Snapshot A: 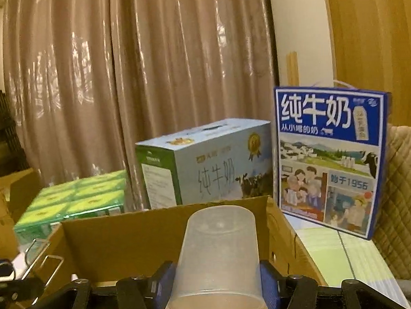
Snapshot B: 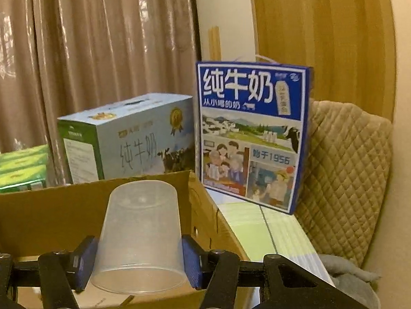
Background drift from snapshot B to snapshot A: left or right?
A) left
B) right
B) right
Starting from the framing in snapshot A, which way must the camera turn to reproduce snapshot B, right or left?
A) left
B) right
B) right
